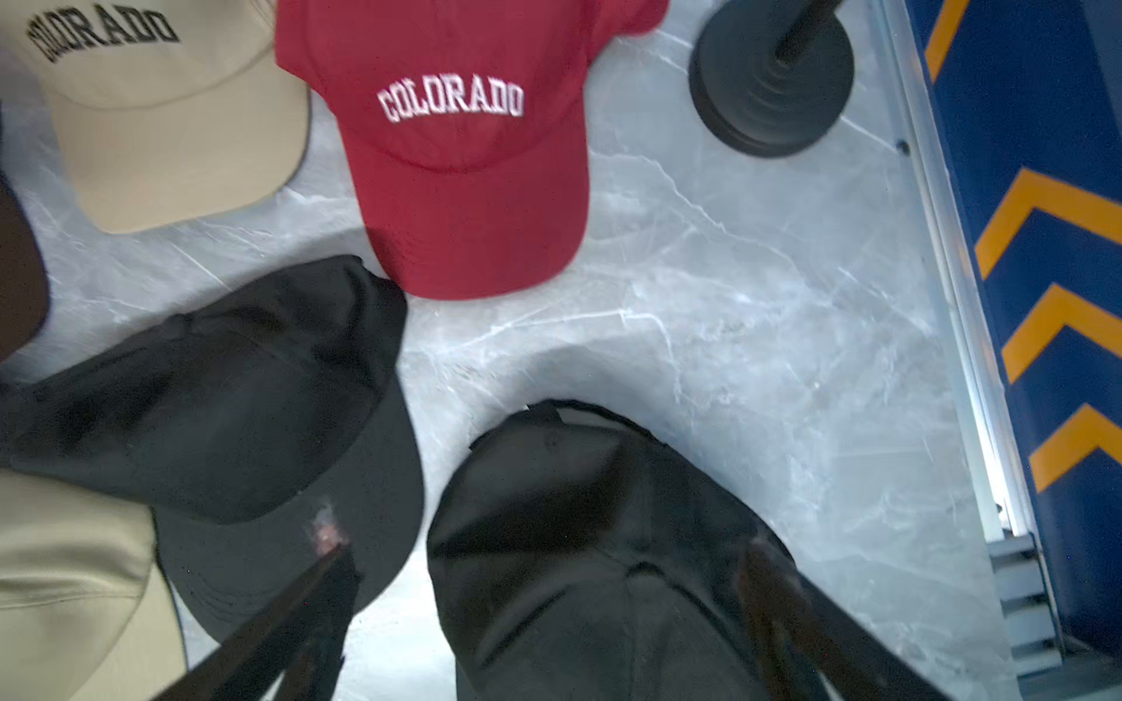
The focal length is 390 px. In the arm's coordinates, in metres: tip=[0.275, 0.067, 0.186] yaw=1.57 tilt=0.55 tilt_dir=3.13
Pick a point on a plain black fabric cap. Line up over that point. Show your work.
Plain black fabric cap: at (586, 536)
Going straight down, the gripper lands at: (549, 469)
Offset right in the image: about 0.016 m
Offset up in the image: about -0.022 m
Image right, in the arm's axes = (cos(yaw), sin(yaw)) = (cos(1.57), sin(1.57)) = (0.001, 1.000)
Image up, in the arm's axes = (-sin(yaw), cos(yaw)) = (-1.000, 0.001)
Move = offset right * image right + offset up * image up = 0.016 * (0.001, 1.000) + (-0.022) * (-1.000, 0.001) = (0.022, 0.016) m
New position = tip + move = (0.275, 0.067) + (0.022, 0.016) = (0.297, 0.083) m
Distance to move = sqrt(0.022^2 + 0.016^2) = 0.027 m
Lined up to begin with (within 0.02 m)? 0.027 >= 0.02, so no
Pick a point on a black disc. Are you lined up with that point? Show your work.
Black disc: at (769, 106)
Going straight down, the gripper lands at: (549, 469)
Offset right in the image: about 0.153 m
Offset up in the image: about 0.220 m
Image right, in the arm's axes = (cos(yaw), sin(yaw)) = (cos(1.57), sin(1.57)) = (0.001, 1.000)
Image up, in the arm's axes = (-sin(yaw), cos(yaw)) = (-1.000, 0.001)
Move = offset right * image right + offset up * image up = 0.153 * (0.001, 1.000) + 0.220 * (-1.000, 0.001) = (-0.220, 0.153) m
New position = tip + move = (0.275, 0.067) + (-0.220, 0.153) = (0.055, 0.220) m
Distance to move = sqrt((-0.220)^2 + 0.153^2) = 0.268 m
Lined up (within 0.02 m)? 0.268 >= 0.02, so no
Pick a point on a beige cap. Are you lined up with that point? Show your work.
Beige cap: at (177, 108)
Going straight down, the gripper lands at: (549, 469)
Offset right in the image: about -0.254 m
Offset up in the image: about 0.212 m
Image right, in the arm's axes = (cos(yaw), sin(yaw)) = (cos(1.57), sin(1.57)) = (0.001, 1.000)
Image up, in the arm's axes = (-sin(yaw), cos(yaw)) = (-1.000, 0.001)
Move = offset right * image right + offset up * image up = -0.254 * (0.001, 1.000) + 0.212 * (-1.000, 0.001) = (-0.212, -0.254) m
New position = tip + move = (0.275, 0.067) + (-0.212, -0.254) = (0.063, -0.187) m
Distance to move = sqrt((-0.212)^2 + (-0.254)^2) = 0.331 m
Lined up (within 0.02 m)? 0.331 >= 0.02, so no
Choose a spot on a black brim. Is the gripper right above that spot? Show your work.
Black brim: at (228, 565)
Going straight down, the gripper lands at: (549, 469)
Offset right in the image: about -0.206 m
Offset up in the image: about -0.071 m
Image right, in the arm's axes = (cos(yaw), sin(yaw)) = (cos(1.57), sin(1.57)) = (0.001, 1.000)
Image up, in the arm's axes = (-sin(yaw), cos(yaw)) = (-1.000, 0.001)
Move = offset right * image right + offset up * image up = -0.206 * (0.001, 1.000) + (-0.071) * (-1.000, 0.001) = (0.071, -0.206) m
New position = tip + move = (0.275, 0.067) + (0.071, -0.206) = (0.346, -0.139) m
Distance to move = sqrt(0.071^2 + (-0.206)^2) = 0.218 m
Lined up (within 0.02 m)? 0.218 >= 0.02, so no
